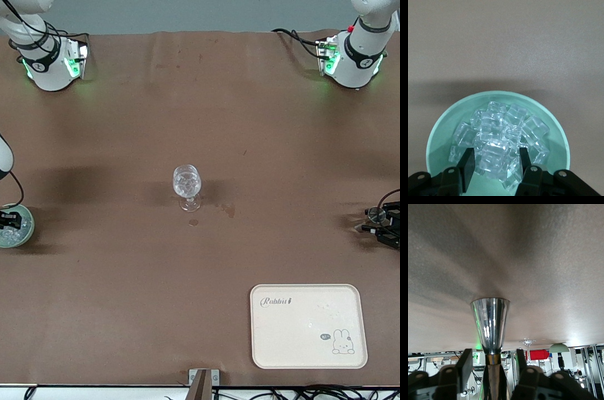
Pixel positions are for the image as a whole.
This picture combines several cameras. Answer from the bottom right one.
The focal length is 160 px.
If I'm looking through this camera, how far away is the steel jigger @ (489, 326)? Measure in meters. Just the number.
0.141

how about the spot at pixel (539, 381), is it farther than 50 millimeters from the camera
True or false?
true

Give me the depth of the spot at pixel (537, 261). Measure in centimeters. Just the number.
9.0

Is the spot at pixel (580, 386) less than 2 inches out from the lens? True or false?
false

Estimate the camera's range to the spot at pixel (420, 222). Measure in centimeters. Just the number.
5.9

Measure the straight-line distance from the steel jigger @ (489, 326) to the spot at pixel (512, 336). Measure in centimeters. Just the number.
32.7

